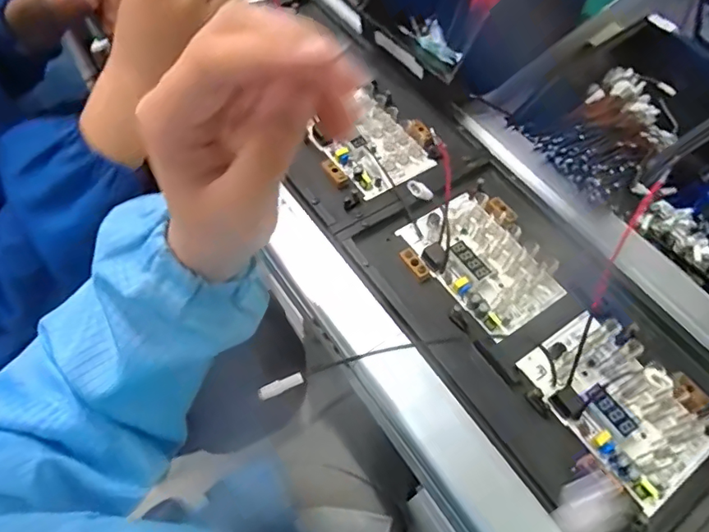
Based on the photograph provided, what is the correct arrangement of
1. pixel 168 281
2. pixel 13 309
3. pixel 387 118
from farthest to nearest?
1. pixel 387 118
2. pixel 13 309
3. pixel 168 281

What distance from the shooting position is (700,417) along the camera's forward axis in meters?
0.372

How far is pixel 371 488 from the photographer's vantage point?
1.736 feet

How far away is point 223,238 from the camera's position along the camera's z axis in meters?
0.218

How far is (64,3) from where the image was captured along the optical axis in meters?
0.559

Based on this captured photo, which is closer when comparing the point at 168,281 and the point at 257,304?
the point at 168,281

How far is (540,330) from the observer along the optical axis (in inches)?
16.59

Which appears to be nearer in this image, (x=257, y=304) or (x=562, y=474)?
(x=257, y=304)

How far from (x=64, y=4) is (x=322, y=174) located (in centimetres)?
36.2

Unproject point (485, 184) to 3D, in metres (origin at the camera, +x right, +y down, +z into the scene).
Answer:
(0.129, -0.081, 0.490)

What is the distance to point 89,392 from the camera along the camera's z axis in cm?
27.0

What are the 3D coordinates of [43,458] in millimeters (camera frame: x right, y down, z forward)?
(-168, 104, 271)

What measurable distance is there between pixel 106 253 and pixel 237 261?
73mm

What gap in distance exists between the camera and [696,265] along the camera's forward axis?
18.65 inches

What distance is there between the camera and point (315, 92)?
6.43 inches

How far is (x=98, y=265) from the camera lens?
25.2 centimetres

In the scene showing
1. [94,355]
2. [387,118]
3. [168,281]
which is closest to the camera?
[168,281]

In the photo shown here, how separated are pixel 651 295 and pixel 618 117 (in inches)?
9.91

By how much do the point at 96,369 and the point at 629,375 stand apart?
384 millimetres

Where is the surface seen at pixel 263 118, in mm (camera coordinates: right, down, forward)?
(-31, -50, 170)

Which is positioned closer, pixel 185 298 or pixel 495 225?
pixel 185 298

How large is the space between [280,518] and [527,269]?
326 mm
